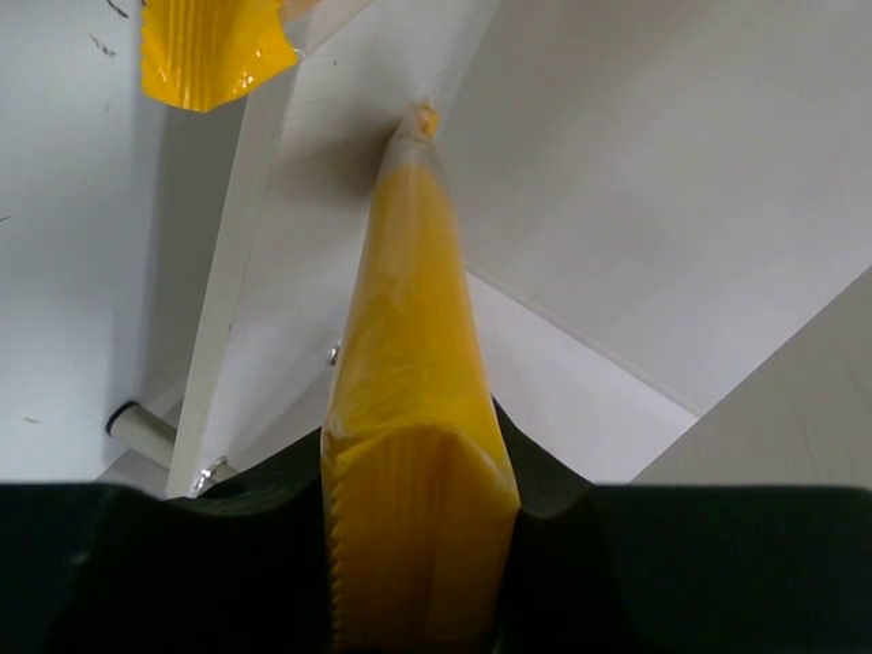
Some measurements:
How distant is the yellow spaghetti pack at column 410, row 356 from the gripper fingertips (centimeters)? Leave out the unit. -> 6.3
